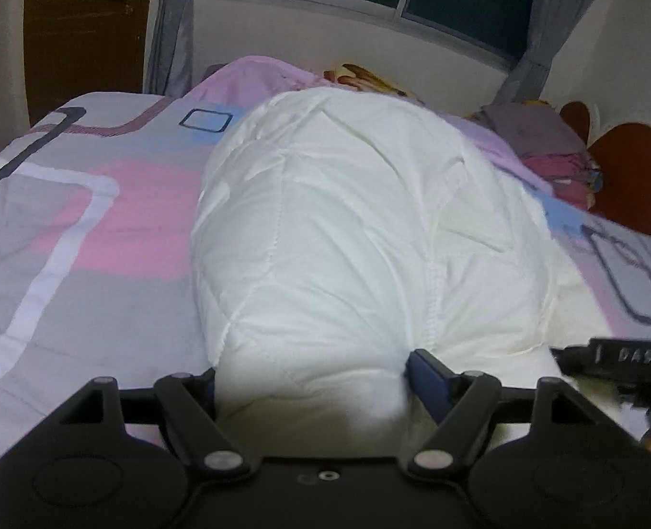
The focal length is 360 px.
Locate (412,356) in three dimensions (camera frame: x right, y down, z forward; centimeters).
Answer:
(3.5, 3.7, 13.7)

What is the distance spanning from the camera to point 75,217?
27.8 cm

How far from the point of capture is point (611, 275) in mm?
488

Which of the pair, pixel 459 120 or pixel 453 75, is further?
pixel 453 75

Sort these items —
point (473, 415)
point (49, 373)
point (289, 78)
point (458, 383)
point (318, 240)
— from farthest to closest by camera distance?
point (289, 78), point (49, 373), point (318, 240), point (458, 383), point (473, 415)

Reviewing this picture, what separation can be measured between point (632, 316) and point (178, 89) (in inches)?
74.34

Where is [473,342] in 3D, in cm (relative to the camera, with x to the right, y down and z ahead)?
(6.9, 3.6, 15.4)

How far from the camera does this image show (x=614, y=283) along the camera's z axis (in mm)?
472

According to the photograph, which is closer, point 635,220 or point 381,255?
point 381,255

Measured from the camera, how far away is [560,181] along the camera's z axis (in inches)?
51.22

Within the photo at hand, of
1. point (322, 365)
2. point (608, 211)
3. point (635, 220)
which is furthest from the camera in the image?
point (608, 211)

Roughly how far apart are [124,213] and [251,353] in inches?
9.94

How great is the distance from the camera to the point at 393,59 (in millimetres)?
1608

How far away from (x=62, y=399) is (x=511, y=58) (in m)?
2.299

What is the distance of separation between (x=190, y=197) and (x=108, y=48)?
1.774 m

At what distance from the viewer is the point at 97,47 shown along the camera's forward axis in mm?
1336

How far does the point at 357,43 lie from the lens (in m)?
1.544

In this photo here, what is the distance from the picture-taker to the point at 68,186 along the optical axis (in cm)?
30.2

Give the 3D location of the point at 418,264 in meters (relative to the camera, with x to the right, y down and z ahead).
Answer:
(0.042, 0.000, 0.158)

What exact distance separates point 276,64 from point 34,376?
1.067 m

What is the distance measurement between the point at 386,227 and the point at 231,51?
1783mm

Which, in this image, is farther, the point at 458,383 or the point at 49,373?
the point at 49,373

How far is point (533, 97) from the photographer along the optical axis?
167.1 cm
